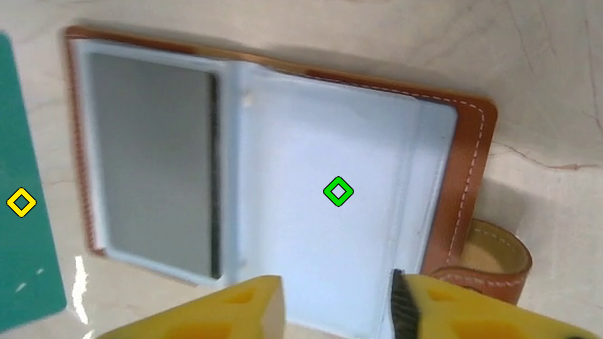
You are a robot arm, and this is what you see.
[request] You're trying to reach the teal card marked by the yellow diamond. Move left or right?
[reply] Left.
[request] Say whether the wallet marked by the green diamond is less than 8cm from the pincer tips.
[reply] Yes.
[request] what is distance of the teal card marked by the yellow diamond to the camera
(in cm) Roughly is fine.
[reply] About 11cm.
